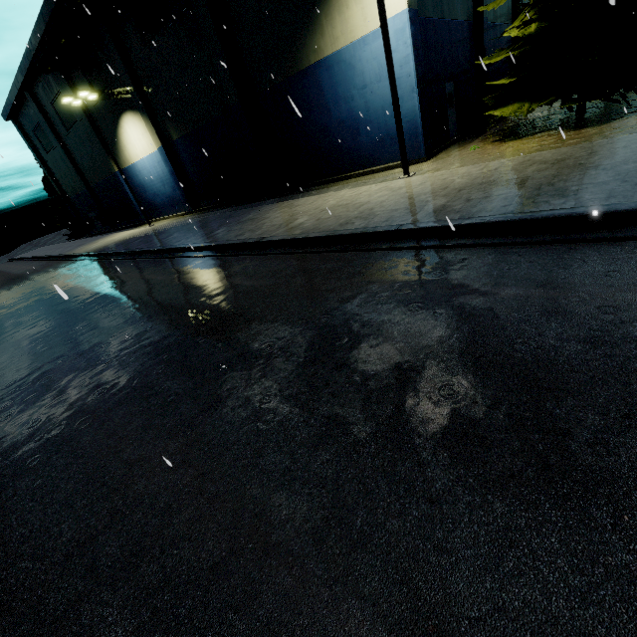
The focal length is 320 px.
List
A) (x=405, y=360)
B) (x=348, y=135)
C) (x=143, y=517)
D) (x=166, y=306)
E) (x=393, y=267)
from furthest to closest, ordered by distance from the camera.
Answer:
(x=348, y=135)
(x=166, y=306)
(x=393, y=267)
(x=405, y=360)
(x=143, y=517)

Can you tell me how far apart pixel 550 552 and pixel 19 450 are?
578cm

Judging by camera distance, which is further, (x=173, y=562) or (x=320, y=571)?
(x=173, y=562)

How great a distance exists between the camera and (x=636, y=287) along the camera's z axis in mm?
3395

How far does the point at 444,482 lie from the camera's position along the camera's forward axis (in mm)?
2262

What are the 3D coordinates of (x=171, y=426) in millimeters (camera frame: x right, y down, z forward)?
(-1702, 1252, 3693)

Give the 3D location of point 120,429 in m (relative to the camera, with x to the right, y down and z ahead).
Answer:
(-2.44, 1.37, 3.93)

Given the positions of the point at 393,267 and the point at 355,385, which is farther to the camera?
the point at 393,267

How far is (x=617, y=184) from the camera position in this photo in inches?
205

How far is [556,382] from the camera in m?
2.69

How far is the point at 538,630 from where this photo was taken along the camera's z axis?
154 cm

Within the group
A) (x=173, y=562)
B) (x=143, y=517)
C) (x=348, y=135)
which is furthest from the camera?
(x=348, y=135)

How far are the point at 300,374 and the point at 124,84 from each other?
30.6 meters

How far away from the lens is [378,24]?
12.7m

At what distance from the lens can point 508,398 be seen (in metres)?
2.69

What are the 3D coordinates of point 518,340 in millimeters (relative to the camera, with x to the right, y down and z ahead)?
(2025, 227, 3232)

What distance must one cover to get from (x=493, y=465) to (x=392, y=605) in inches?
43.7

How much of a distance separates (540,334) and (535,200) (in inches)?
146

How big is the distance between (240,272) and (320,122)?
12.2 m

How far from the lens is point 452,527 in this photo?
202 cm

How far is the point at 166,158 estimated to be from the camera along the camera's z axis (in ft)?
81.9

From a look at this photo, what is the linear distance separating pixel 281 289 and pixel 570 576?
549cm

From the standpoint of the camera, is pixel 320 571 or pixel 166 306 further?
pixel 166 306
